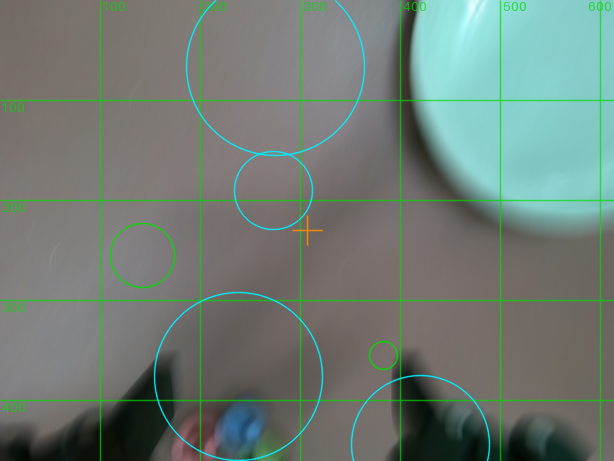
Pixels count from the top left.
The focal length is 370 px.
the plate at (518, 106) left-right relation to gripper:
Right
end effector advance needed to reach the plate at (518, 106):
8.2 cm
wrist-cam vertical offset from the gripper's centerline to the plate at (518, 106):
13.0 cm up
